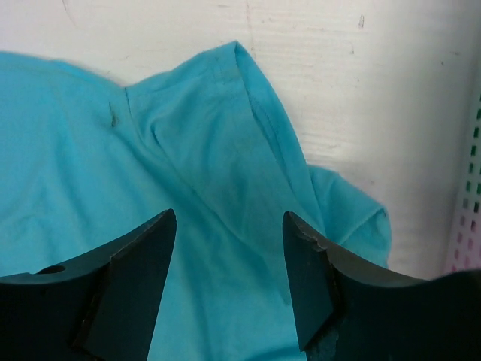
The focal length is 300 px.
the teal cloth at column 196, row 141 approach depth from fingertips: 6.3 cm.
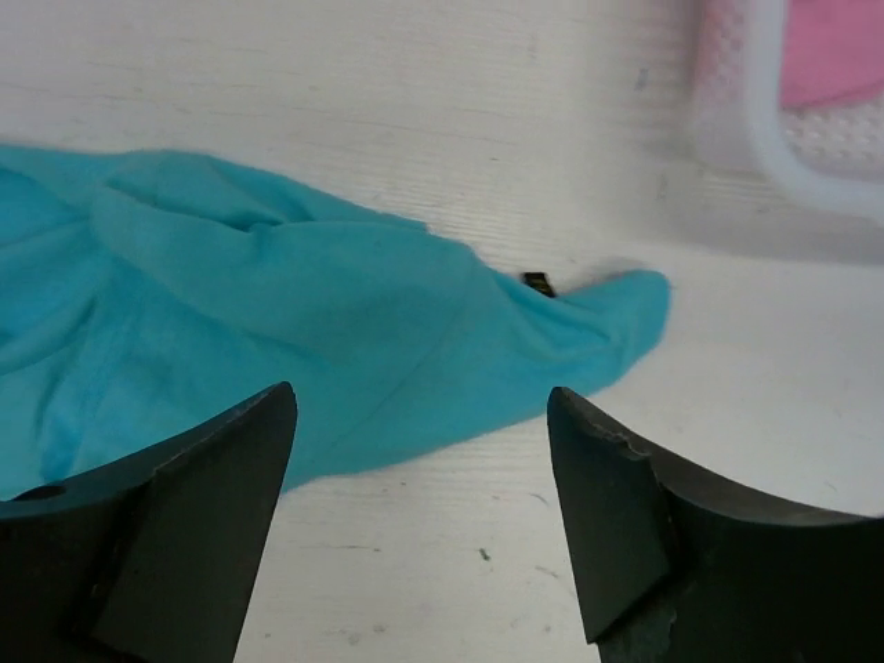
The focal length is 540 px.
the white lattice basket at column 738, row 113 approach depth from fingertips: 11.7 cm.
